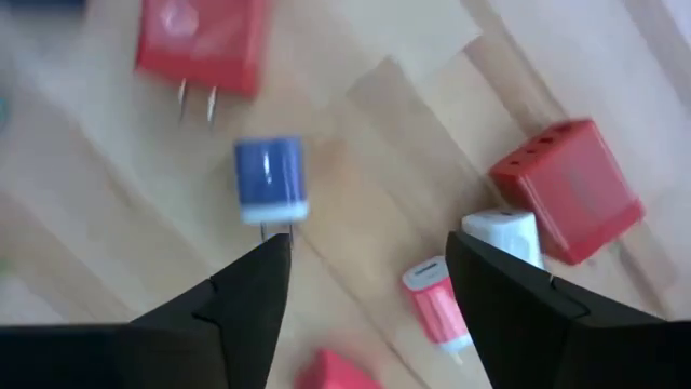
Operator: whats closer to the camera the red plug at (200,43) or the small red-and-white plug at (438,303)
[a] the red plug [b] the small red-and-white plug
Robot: [a] the red plug
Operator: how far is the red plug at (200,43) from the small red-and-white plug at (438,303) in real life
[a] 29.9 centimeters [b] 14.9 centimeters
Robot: [b] 14.9 centimeters
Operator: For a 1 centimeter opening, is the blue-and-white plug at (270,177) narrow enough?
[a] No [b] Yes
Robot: [a] No
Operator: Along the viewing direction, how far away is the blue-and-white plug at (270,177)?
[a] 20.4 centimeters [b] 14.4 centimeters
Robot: [b] 14.4 centimeters
